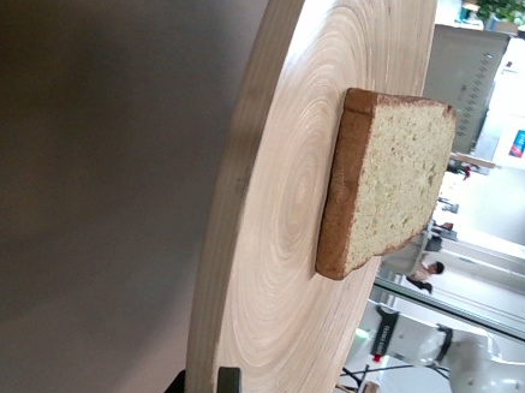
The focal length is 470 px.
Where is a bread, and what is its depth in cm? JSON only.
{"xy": [388, 195], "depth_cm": 26.3}
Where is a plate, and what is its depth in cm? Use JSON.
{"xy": [327, 142], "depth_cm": 21.8}
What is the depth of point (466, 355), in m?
1.05
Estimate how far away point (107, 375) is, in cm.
30.7
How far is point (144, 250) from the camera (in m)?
0.30
